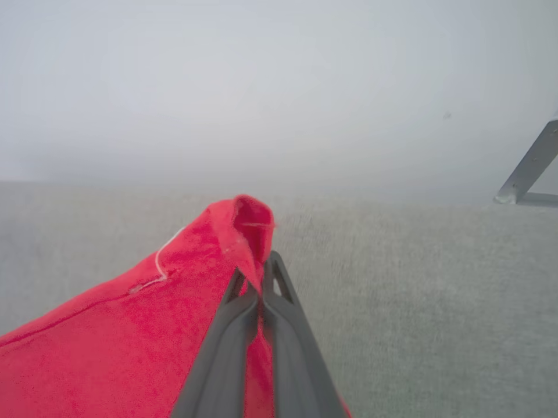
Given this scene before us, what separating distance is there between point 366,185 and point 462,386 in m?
0.339

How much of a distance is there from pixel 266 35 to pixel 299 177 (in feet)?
0.752

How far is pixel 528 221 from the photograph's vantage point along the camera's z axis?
225 millimetres

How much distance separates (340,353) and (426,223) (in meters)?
0.123

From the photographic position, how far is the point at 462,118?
347 millimetres

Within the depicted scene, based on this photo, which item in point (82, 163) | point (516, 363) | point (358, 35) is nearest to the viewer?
point (516, 363)

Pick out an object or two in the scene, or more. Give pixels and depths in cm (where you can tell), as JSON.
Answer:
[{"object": "pale wall", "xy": [233, 87], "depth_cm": 36.4}, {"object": "grey metal bracket", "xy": [530, 163]}]

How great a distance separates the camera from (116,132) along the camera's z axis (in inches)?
18.76

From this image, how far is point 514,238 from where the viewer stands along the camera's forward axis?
0.716 ft

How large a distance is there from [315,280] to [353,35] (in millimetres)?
242

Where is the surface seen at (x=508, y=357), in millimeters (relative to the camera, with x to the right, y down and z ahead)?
(133, 86, 172)

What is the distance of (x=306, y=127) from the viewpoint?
401mm

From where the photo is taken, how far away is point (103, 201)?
0.315 metres

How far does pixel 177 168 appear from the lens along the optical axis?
0.527 m

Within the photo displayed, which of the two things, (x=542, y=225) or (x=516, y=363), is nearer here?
(x=516, y=363)

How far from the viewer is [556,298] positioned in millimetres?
189

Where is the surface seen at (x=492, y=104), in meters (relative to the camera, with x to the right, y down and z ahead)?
(0.232, -0.114, 0.326)

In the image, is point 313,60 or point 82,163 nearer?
point 313,60
